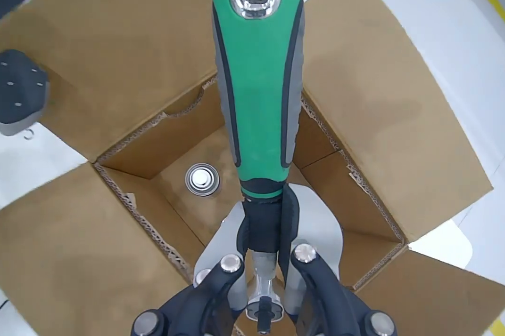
For a two-finger grasp, how wide is the small metal can (centimeters)?
Somewhere near 4 centimetres.
Could you estimate how far the ratchet wrench is from the camera (centimeters)?
Somewhere near 7 centimetres.
From the camera, how far is the small metal can (centimeters)?
29 centimetres or so.
